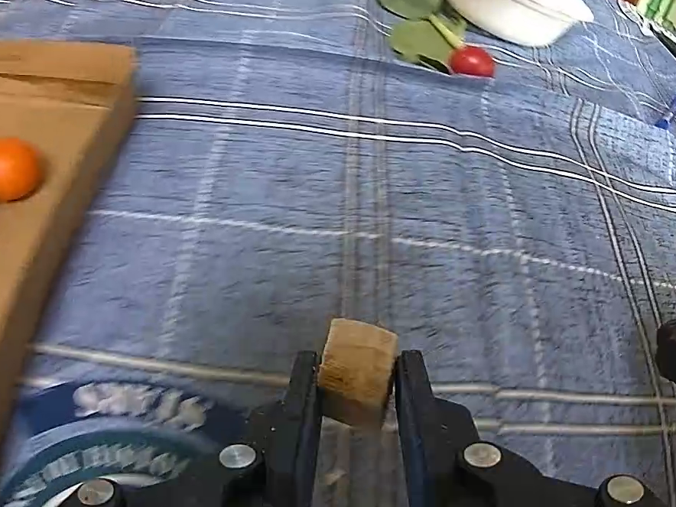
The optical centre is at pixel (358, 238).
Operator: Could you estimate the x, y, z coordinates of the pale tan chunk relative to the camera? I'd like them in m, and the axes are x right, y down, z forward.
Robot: (0.000, 0.031, 0.106)
